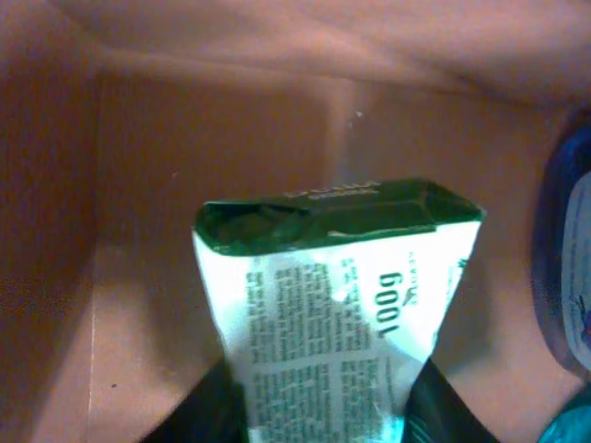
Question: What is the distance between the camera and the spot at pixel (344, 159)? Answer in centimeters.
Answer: 12.3 centimeters.

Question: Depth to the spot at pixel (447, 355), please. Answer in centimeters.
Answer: 13.4 centimeters.

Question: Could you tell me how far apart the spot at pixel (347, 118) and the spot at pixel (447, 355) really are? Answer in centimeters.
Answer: 8.6 centimeters.

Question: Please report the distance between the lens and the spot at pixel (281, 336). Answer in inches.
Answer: 2.7 inches.

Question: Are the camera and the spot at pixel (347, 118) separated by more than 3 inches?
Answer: Yep.

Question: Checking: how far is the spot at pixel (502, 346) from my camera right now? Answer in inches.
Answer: 5.3 inches.

